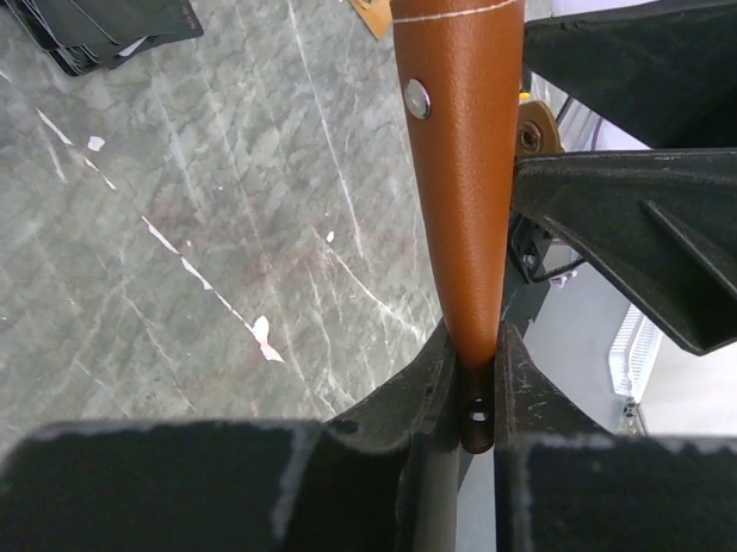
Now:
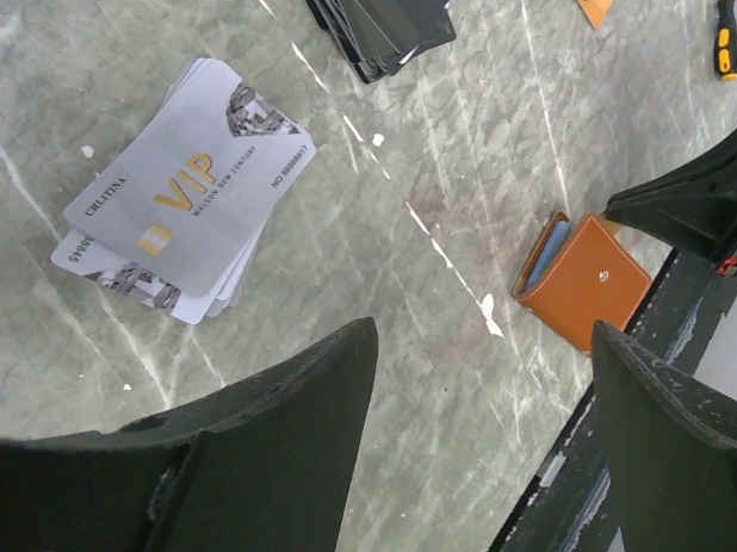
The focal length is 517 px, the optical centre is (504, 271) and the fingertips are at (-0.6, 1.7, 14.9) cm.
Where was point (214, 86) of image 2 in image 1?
out of view
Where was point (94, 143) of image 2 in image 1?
out of view
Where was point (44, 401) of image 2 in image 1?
out of view
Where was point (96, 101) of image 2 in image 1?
out of view
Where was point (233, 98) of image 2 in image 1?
out of view
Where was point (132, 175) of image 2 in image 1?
out of view
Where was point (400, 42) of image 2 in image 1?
[115, 30]
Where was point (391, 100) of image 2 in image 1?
[114, 98]
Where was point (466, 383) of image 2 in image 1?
[239, 415]
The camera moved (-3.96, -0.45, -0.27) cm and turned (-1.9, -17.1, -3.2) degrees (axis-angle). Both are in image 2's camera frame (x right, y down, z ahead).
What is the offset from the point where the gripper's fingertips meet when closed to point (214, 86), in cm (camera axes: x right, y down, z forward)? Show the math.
Match in image 1: out of view, so can't triangulate
Estimated depth: about 21.1 cm
Right of the camera: about -12.0 cm
Down from the camera: about -7.7 cm
From the fingertips = (right, down, depth) - fingertips = (-12.0, -7.7, 21.1) - (-0.6, 1.7, 14.9) = (-11.4, -9.4, 6.2) cm
Between the fingers? no
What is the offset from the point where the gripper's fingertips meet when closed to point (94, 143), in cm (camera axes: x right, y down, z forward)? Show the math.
Match in image 1: out of view, so can't triangulate
Estimated depth: about 20.0 cm
Right of the camera: about -16.1 cm
Down from the camera: about -5.0 cm
From the fingertips = (right, down, depth) - fingertips = (-16.1, -5.0, 20.0) - (-0.6, 1.7, 14.9) = (-15.5, -6.7, 5.1) cm
Between the fingers? no
